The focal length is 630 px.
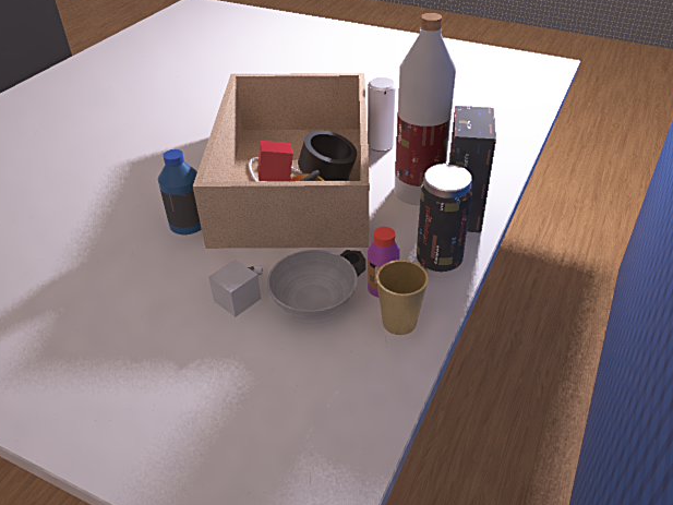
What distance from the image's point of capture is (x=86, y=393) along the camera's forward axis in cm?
79.5

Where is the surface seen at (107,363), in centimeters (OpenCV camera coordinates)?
(-30.0, 14.5, 82.9)

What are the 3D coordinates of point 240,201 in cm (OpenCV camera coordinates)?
(-14.4, -7.7, 93.9)

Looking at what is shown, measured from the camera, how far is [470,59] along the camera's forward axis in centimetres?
152.3

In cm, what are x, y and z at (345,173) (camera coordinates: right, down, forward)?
(1.5, -13.8, 109.4)

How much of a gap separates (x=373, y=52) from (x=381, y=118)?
0.477 m

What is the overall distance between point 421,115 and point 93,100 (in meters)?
0.808

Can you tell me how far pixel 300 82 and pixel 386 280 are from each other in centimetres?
53.2

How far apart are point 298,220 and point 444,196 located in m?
0.235

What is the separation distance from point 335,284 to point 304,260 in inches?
2.32

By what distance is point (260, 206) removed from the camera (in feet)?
3.101

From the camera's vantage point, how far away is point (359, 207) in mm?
943

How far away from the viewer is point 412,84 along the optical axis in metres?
0.936

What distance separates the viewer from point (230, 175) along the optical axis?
114.8 cm

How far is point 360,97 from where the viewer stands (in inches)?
44.29

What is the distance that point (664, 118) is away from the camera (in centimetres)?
248.5

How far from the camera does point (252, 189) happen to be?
924 mm

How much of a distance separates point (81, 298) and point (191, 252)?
174 mm
